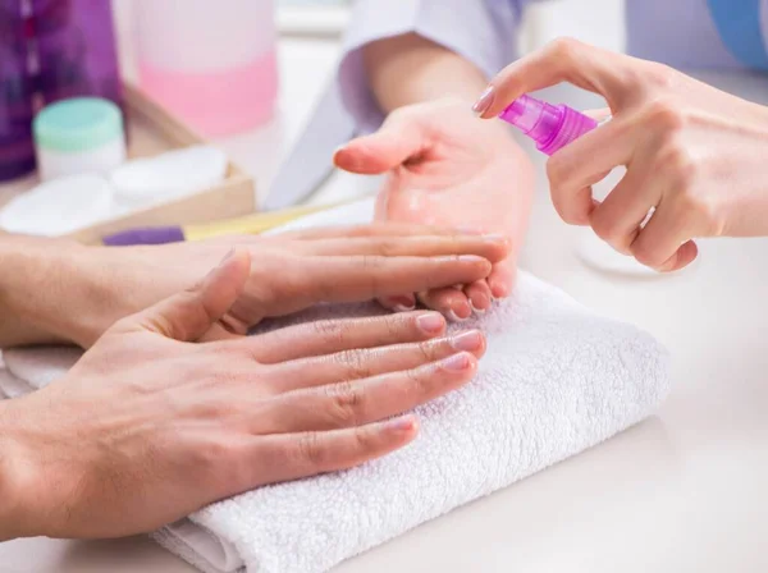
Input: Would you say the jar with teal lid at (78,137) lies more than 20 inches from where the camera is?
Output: Yes.
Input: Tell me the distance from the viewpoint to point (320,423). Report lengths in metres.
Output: 0.823 metres.
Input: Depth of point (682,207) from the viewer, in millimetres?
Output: 818 millimetres.
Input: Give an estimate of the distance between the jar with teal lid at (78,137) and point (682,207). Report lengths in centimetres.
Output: 46.1 centimetres.
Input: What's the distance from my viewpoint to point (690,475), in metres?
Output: 0.855 metres.
